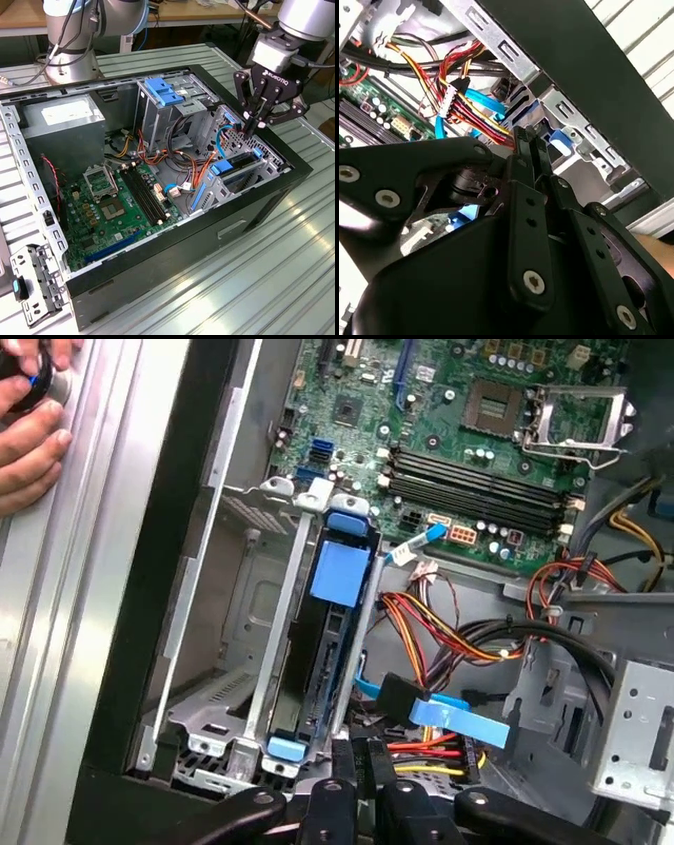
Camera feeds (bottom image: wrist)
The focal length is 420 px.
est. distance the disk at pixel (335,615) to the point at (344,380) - 23 cm.
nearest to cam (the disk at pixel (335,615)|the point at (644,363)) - The disk at pixel (335,615).
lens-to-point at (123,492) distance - 35 cm.
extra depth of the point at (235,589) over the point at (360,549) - 15 cm.
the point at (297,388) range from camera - 33 cm.
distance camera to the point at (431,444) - 33 cm.
